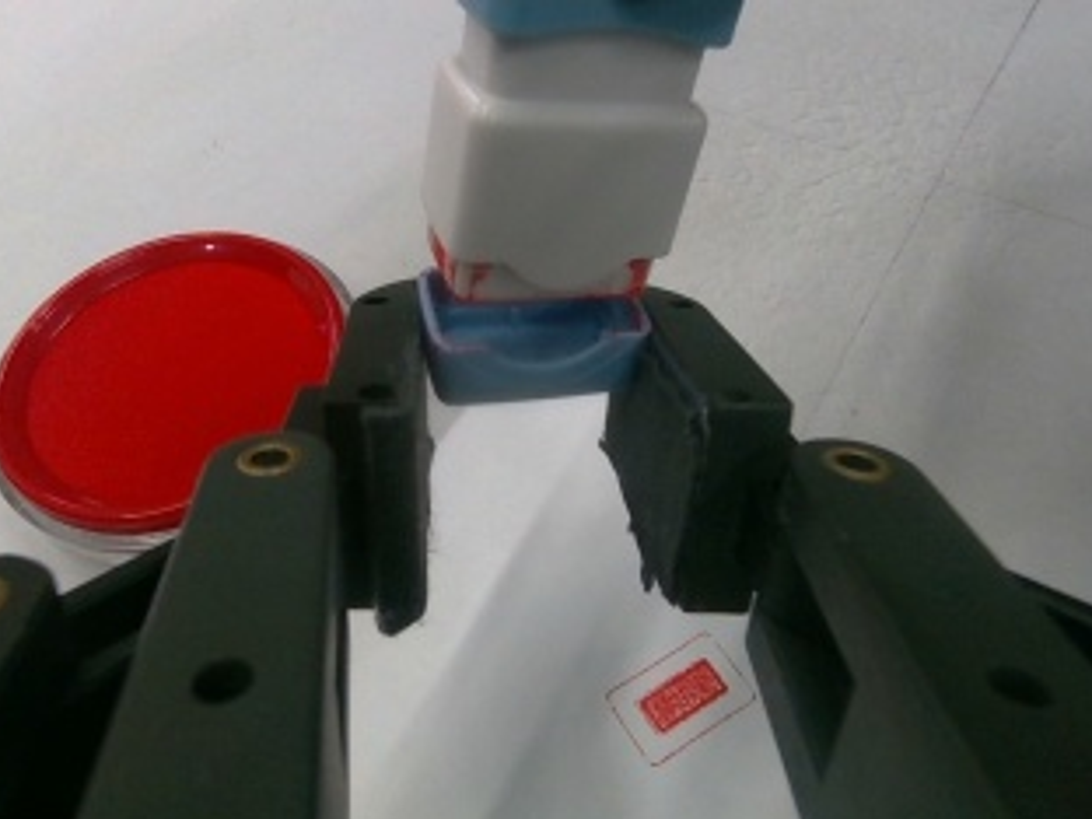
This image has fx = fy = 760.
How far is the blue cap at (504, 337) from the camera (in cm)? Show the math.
Real size ≈ 2.8 cm
Edges: (425, 337), (645, 337)
Size in the image = 645 - 425 = 220 px
Distance from the camera = focal length × real size / size in the image = 760 × 2.8 / 220 = 9.7 cm
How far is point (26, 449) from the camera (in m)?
0.151
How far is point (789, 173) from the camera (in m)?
0.197
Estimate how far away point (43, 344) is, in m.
0.166
